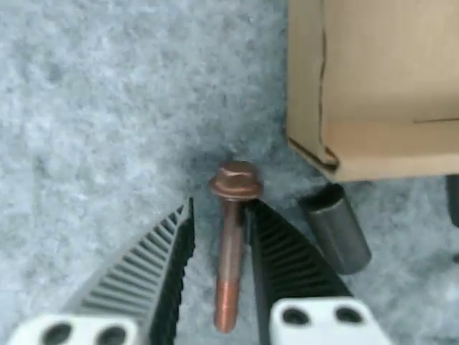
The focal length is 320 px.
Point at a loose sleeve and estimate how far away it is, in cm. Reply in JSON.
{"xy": [335, 228], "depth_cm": 12.3}
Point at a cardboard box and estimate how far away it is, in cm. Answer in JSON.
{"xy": [387, 148], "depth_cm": 10.2}
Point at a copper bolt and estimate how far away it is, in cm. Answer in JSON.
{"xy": [231, 252], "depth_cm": 12.6}
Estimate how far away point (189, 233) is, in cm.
11.3
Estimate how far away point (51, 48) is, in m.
0.110
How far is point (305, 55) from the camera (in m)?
0.100
